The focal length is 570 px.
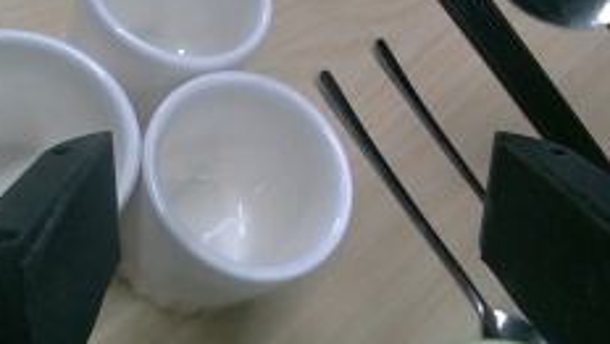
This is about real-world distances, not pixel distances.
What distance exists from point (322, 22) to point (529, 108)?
13.6cm

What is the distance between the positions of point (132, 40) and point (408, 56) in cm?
19.2

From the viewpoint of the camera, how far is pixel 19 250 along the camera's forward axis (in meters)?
0.064

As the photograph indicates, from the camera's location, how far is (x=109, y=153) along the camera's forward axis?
9.0cm

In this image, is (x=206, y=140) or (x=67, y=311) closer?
(x=67, y=311)

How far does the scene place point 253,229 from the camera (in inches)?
8.56

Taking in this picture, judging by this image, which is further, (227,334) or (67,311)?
(227,334)

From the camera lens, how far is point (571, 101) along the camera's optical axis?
371 mm

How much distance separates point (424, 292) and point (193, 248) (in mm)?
144

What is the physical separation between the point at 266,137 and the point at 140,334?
81 millimetres

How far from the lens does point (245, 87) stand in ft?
0.568

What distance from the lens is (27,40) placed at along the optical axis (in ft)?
0.470

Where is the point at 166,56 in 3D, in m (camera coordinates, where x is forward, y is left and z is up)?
(0.161, 0.040, 0.034)

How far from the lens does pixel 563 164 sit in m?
0.091

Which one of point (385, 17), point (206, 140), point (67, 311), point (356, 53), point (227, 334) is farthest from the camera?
point (385, 17)

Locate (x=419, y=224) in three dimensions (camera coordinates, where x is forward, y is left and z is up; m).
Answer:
(0.273, -0.052, -0.024)

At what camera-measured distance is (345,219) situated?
0.170 m

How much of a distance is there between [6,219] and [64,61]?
0.300ft

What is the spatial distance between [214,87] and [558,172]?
0.342 ft

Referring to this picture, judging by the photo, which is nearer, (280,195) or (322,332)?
(280,195)

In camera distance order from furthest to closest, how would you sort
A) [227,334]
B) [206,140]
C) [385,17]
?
[385,17] > [227,334] > [206,140]

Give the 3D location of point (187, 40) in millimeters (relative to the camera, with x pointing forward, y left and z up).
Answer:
(227, 48, 54)

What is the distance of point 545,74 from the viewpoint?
36.3cm
